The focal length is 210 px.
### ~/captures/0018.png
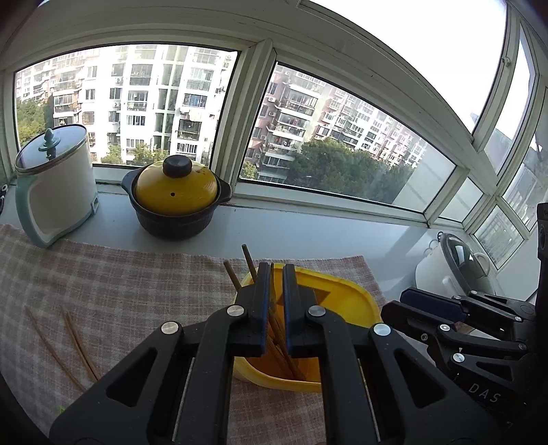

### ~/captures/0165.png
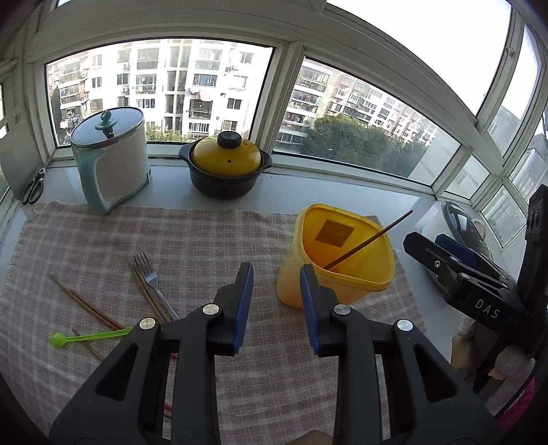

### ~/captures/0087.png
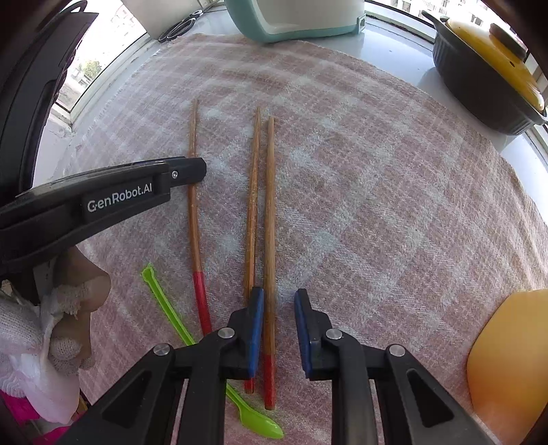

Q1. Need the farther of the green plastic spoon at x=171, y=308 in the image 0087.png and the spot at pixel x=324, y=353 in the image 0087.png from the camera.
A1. The green plastic spoon at x=171, y=308 in the image 0087.png.

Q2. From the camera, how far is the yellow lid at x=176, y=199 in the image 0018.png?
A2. Approximately 11.4 inches.

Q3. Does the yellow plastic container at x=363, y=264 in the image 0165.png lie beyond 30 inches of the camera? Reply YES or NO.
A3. NO.

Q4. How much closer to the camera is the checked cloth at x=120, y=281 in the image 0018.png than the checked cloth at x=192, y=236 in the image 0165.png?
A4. 4.6 inches.

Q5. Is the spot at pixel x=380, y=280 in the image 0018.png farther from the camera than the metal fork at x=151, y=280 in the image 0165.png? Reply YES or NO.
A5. YES.

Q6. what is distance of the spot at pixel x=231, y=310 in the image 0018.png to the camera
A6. Approximately 3.1 inches.

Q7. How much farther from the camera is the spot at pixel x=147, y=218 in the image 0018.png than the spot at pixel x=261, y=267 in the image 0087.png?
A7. 5.7 inches.

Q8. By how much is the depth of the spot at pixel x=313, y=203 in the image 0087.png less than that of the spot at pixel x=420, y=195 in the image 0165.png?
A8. 25.9 inches.

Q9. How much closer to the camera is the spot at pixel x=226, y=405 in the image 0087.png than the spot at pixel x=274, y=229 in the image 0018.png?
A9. 13.1 inches.

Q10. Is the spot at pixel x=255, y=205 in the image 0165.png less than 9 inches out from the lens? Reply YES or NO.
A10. NO.

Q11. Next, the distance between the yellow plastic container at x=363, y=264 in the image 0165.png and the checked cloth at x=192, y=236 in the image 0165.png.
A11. Approximately 11.8 inches.

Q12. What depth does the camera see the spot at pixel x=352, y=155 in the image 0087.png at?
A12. Approximately 5.3 inches.

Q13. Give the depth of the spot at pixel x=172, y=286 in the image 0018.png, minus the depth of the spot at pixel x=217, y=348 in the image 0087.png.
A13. 8.2 inches.

